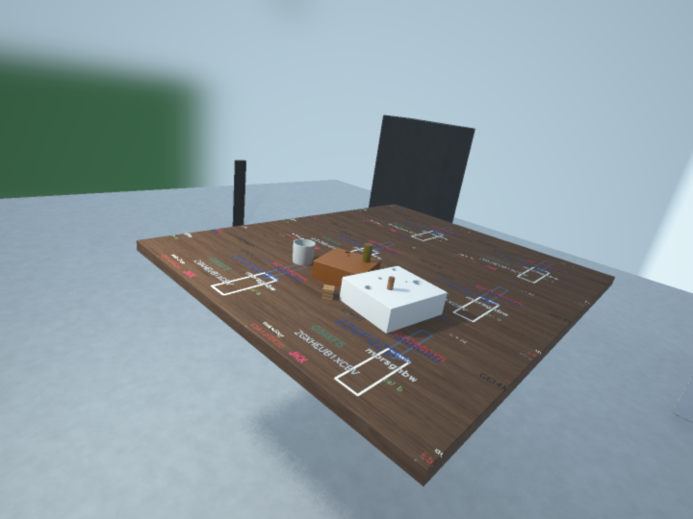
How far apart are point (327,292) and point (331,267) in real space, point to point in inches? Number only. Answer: 3
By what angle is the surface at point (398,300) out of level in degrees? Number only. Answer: 1
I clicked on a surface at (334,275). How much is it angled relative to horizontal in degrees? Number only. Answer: 90
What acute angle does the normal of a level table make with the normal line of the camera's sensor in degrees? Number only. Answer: 68
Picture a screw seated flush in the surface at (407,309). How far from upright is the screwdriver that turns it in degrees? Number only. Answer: 89
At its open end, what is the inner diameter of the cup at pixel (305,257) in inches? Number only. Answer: 2
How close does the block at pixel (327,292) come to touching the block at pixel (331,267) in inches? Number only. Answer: 2
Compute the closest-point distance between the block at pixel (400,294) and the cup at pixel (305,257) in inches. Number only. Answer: 7
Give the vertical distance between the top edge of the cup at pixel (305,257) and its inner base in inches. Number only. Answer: 2
